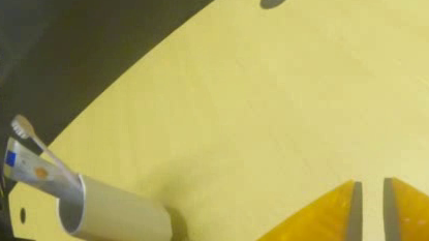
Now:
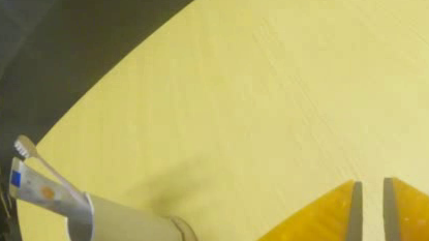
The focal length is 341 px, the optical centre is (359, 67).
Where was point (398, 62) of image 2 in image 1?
[375, 80]
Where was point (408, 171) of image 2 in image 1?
[400, 174]
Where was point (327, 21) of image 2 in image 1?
[307, 45]
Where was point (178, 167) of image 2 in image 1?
[173, 187]
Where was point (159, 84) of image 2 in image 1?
[148, 109]
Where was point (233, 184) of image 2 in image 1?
[228, 200]
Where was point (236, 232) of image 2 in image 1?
out of view
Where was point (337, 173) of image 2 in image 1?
[326, 183]
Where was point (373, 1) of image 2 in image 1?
[349, 25]
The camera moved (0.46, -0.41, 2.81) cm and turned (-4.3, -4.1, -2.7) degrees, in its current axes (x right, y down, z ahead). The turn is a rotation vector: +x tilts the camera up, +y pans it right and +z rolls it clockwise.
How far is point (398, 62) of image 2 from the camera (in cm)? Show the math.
Match in image 1: (375, 80)
Lens distortion: small
Corrected for the turn = (375, 80) rotated by (4.3, 4.1, 2.7) degrees = (400, 56)
Shift in y = 56 − 62 = -6 px, too small to triangulate
Depth ≈ 31.8 cm
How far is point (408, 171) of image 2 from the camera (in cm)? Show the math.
Match in image 1: (400, 174)
Lens distortion: too large to triangulate
Depth ≈ 24.6 cm
